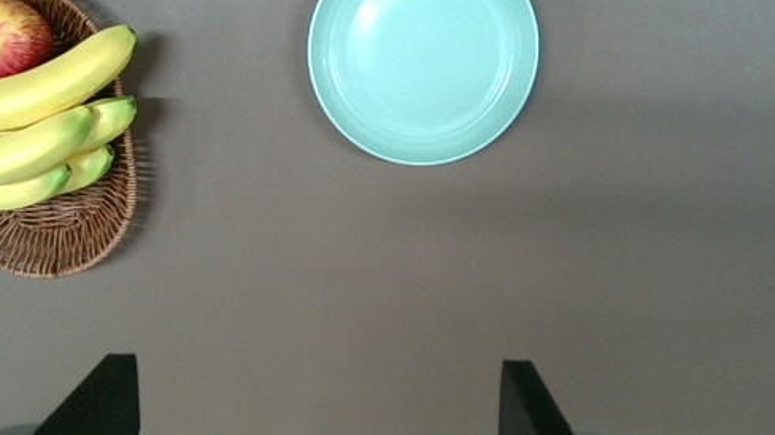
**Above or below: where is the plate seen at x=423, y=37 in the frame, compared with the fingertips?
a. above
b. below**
a

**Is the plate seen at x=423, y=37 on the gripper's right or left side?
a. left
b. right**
b

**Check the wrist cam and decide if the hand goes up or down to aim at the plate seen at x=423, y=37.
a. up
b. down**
a

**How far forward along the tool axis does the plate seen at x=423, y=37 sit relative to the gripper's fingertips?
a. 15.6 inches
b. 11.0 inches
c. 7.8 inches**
a

